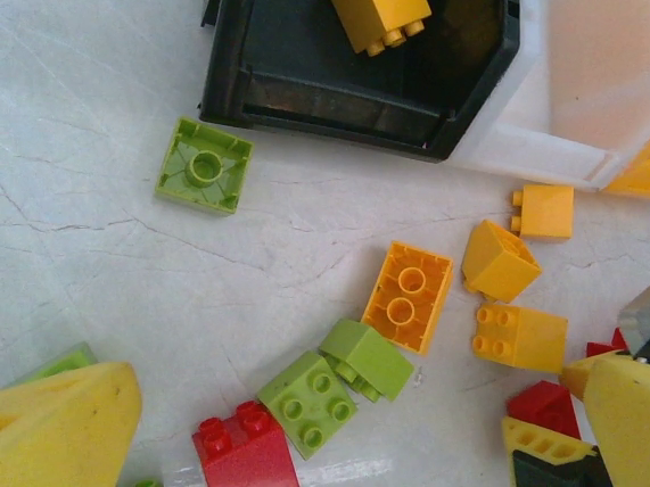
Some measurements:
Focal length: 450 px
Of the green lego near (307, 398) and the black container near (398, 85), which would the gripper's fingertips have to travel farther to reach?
The black container

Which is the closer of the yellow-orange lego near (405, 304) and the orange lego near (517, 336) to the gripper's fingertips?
The yellow-orange lego

